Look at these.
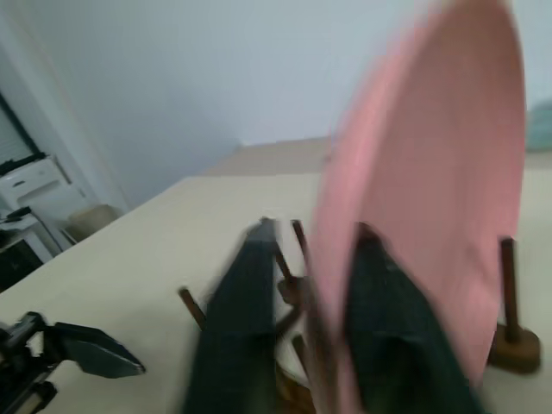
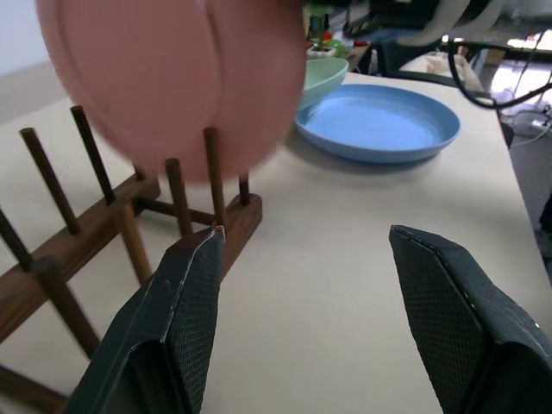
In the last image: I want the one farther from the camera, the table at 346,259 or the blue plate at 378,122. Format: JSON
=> {"value": "blue plate"}
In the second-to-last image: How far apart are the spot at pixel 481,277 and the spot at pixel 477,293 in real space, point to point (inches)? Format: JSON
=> {"value_in": 0.4}
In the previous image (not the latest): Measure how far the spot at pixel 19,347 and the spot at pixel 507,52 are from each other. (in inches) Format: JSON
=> {"value_in": 11.7}
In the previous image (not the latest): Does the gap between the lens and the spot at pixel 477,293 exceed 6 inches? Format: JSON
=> {"value": true}
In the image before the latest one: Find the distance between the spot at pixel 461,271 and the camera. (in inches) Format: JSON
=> {"value_in": 7.3}
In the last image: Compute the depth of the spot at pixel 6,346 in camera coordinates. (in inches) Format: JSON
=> {"value_in": 7.4}
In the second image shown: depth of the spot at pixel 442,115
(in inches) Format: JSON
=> {"value_in": 16.3}
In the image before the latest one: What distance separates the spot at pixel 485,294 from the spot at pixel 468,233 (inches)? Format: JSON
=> {"value_in": 1.5}
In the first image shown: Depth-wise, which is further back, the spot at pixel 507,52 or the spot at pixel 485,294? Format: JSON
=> {"value": "spot at pixel 485,294"}
